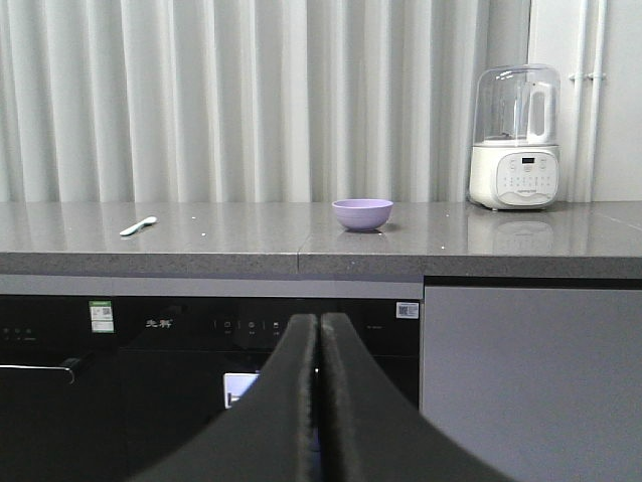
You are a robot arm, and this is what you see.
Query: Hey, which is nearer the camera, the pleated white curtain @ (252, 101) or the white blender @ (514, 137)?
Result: Looks like the white blender.
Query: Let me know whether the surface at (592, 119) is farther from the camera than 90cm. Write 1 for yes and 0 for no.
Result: 1
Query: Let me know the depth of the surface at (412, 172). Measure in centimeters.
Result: It's 149.5cm away.
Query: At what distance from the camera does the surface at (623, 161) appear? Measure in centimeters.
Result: About 139.3cm from the camera.
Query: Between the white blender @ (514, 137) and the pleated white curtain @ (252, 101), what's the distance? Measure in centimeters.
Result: Around 74.6cm, point to point.
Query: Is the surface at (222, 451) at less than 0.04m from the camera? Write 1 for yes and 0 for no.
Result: 0
